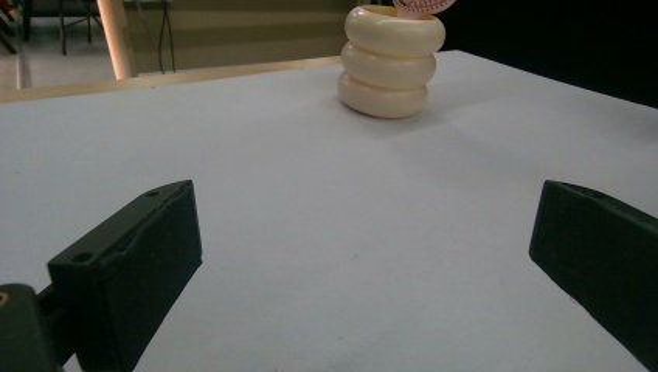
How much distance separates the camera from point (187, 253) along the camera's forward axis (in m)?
0.086

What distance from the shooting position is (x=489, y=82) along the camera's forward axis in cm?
52.5

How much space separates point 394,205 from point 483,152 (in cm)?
14.2

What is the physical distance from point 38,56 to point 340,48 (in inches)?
88.45

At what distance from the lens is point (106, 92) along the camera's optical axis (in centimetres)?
35.6

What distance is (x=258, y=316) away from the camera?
0.527ft

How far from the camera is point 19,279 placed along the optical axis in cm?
16.2

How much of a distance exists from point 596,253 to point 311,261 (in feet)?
0.459

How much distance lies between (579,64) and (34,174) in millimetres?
808

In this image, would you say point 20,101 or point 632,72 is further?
point 632,72

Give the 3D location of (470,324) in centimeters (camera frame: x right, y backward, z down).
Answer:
(7.2, -16.9, 7.0)

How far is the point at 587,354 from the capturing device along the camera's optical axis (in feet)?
0.535

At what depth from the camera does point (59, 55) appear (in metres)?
2.477

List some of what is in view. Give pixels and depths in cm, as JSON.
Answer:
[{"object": "cream ribbed holder", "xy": [390, 64], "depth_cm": 33.0}]

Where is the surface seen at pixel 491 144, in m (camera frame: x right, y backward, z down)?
(0.167, -0.346, -0.043)

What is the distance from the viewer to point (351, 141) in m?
0.319

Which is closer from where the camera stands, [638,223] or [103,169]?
[638,223]

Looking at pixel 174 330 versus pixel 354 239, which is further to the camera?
pixel 354 239
